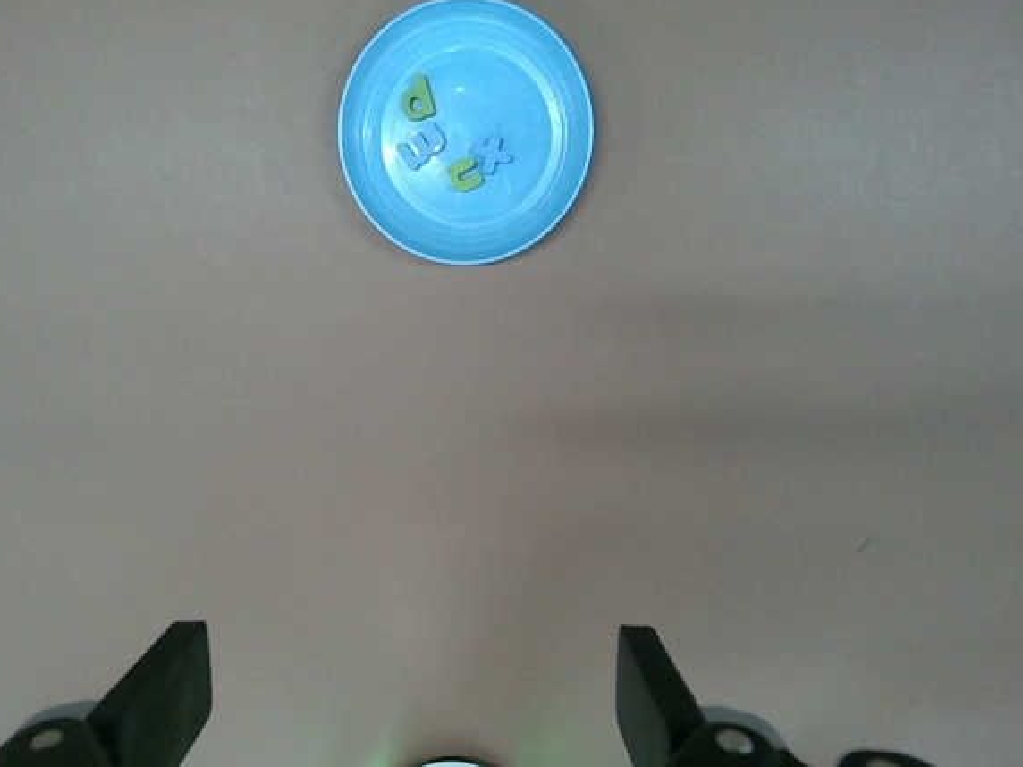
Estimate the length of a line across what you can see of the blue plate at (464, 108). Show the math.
Physical size ≈ 19.9 cm
Edges: (338, 130), (592, 130)
Size in the image = 592 − 338 = 254 px
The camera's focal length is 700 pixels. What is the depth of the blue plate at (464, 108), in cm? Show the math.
Distance = focal length × physical size ÷ size in the image = 700 × 19.9 ÷ 254 = 54.8 cm
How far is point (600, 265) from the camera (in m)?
0.58
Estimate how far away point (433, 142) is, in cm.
55.9
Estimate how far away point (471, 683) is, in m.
0.69
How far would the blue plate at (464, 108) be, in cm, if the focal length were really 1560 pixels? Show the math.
Distance = focal length × physical size ÷ size in the image = 1560 × 19.9 ÷ 254 = 122.2 cm
